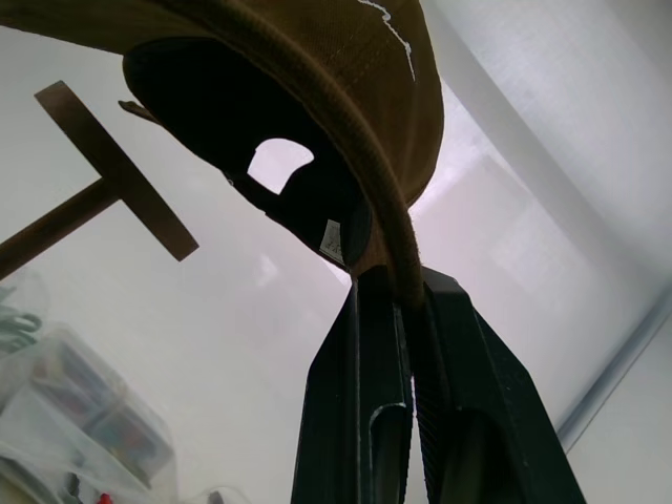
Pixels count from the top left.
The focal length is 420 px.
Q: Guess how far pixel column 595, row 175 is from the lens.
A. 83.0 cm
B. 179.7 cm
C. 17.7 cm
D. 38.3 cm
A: A
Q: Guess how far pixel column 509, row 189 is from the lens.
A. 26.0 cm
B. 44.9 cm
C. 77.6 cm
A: C
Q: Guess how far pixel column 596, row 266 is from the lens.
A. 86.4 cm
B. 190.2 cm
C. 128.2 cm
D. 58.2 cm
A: A
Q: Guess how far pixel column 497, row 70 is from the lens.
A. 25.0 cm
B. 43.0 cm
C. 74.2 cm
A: C
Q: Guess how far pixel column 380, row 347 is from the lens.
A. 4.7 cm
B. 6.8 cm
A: B
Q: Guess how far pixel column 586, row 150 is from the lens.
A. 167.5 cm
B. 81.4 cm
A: B
